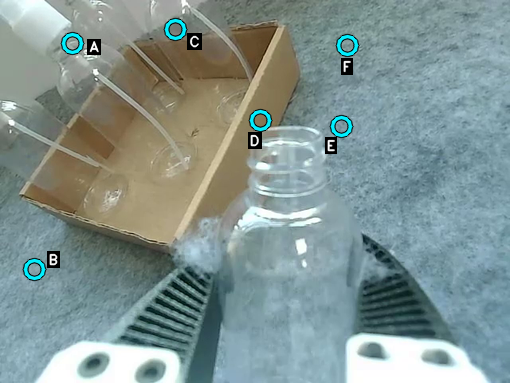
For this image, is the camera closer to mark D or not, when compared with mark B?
Yes
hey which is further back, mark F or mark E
It's mark F.
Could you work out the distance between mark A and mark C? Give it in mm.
53 mm
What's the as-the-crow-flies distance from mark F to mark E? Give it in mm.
73 mm or so.
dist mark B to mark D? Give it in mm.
201 mm or so.
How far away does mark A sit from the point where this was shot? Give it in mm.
It's 185 mm away.
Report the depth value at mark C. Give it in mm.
197 mm from the camera.
